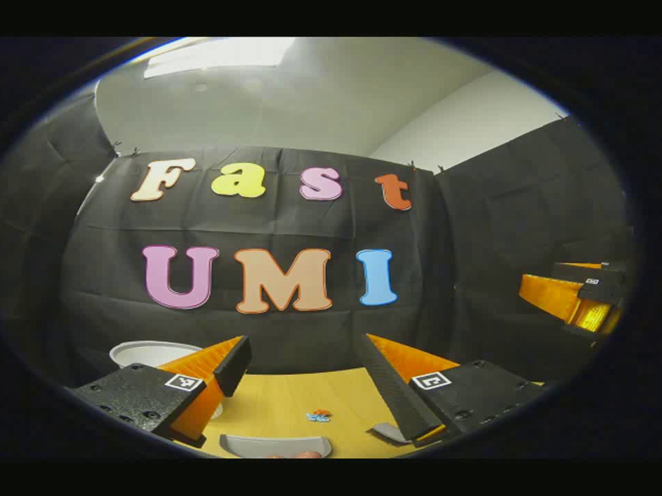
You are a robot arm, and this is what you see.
Prompt: Depth reading at pixel x=431, y=359 in inches? Just the number.
Response: 3.5

Prompt: How far does the camera sit from pixel x=454, y=377 in inches? Just the number.
Response: 2.5

Prompt: How far is pixel x=454, y=377 to pixel x=423, y=364 in inches? Just the number.
Response: 1.0

Prompt: how much deeper in the frame is pixel x=376, y=346 than pixel x=423, y=364
Report lengths in inches. Just the number.
Response: 1.0

Prompt: Estimate the true distance between pixel x=376, y=346 and pixel x=406, y=373. Report lengths in inches. Just the number.
Response: 1.3

Prompt: Pixel x=209, y=363 closer than 5 in to the lens?
Response: yes

